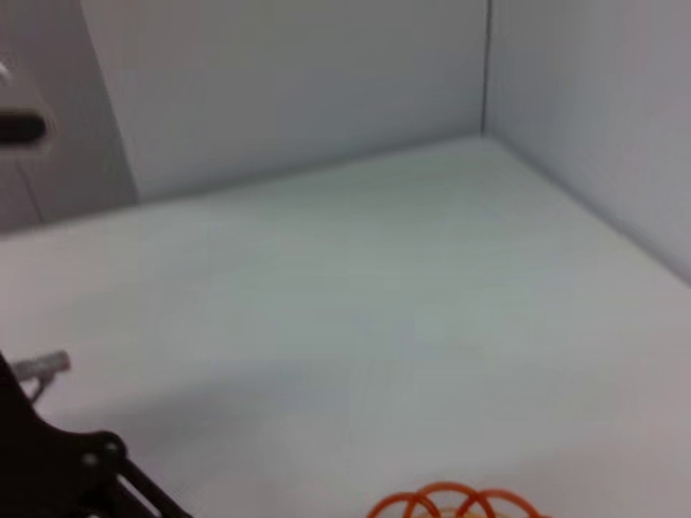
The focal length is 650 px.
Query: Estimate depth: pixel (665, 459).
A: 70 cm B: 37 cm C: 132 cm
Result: B
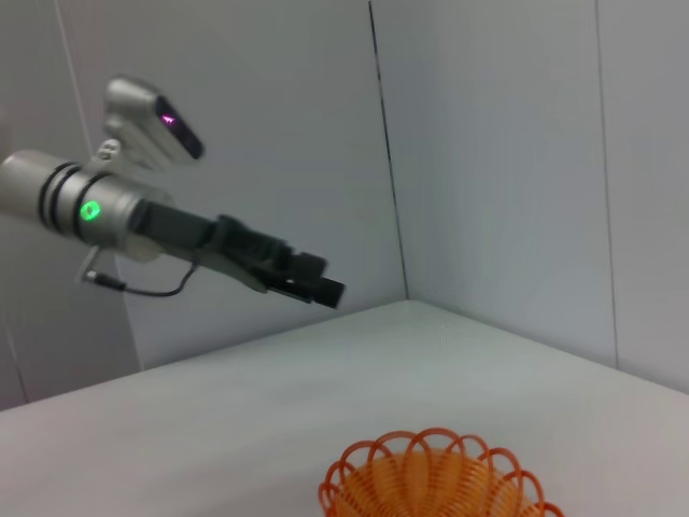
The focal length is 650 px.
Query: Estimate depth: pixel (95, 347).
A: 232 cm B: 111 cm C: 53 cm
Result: B
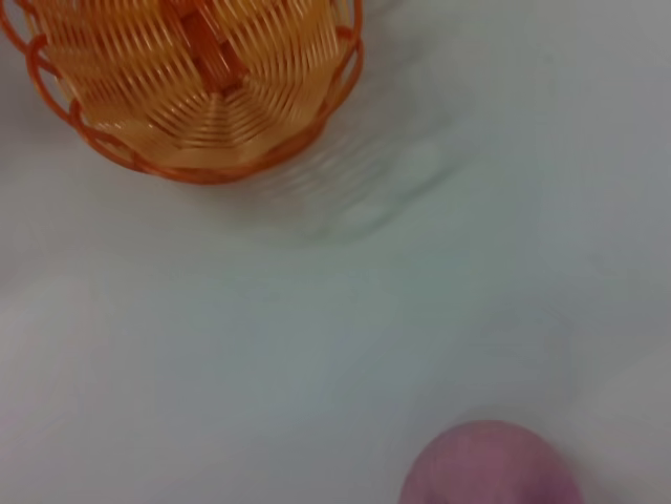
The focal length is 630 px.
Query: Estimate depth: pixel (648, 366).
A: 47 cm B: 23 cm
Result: B
